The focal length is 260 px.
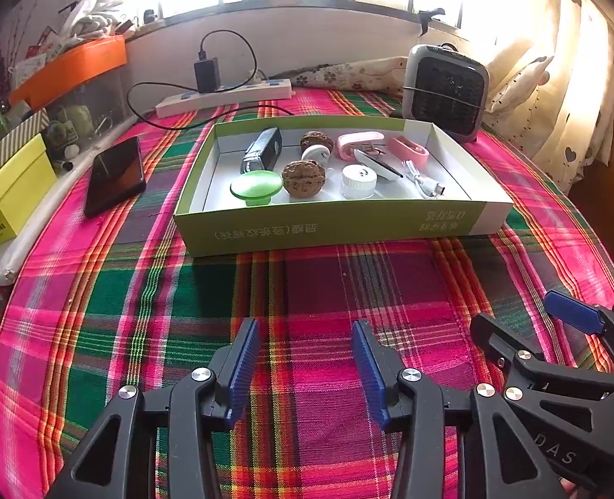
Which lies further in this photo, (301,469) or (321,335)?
(321,335)

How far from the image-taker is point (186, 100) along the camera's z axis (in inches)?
14.56

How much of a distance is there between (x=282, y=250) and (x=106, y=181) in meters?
0.23

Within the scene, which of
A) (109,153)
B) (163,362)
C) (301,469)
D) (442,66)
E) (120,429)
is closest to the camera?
(120,429)

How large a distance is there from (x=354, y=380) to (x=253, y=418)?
5.0 centimetres

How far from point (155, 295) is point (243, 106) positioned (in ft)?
1.18

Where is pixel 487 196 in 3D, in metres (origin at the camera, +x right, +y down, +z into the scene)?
(0.157, -0.048, 0.181)

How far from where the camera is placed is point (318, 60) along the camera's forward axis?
0.45 m

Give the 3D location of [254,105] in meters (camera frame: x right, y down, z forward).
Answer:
(-0.087, -0.243, 0.376)

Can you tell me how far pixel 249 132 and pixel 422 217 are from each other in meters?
0.18

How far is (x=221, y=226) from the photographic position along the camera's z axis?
0.14 meters

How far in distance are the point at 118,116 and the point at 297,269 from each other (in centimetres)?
58.4

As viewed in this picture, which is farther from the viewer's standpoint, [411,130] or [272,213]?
[411,130]

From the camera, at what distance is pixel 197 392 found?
0.07 m

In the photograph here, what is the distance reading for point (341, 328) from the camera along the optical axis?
12.7 centimetres

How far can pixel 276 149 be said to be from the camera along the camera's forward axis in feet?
0.74

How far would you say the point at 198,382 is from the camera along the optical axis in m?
0.07

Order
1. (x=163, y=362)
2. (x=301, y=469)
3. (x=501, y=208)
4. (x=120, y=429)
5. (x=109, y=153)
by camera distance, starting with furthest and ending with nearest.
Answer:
1. (x=109, y=153)
2. (x=501, y=208)
3. (x=163, y=362)
4. (x=301, y=469)
5. (x=120, y=429)

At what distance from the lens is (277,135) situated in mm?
225

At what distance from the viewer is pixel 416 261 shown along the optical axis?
15.7cm

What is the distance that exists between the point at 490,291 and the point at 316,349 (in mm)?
124

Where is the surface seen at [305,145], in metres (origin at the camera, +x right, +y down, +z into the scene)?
(-0.001, -0.095, 0.222)
